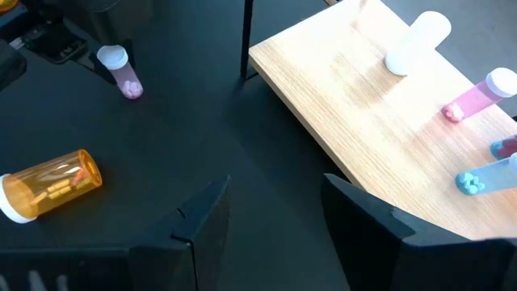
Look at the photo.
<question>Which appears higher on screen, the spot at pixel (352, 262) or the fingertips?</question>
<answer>The fingertips</answer>
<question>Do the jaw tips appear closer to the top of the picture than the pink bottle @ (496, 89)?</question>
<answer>No</answer>
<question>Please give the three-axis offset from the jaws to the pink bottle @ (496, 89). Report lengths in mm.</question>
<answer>Right 196mm, up 21mm, forward 132mm</answer>
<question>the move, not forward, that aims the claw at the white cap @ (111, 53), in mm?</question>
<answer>Left 147mm, up 49mm</answer>
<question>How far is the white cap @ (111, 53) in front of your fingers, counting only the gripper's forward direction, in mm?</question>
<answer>162mm</answer>
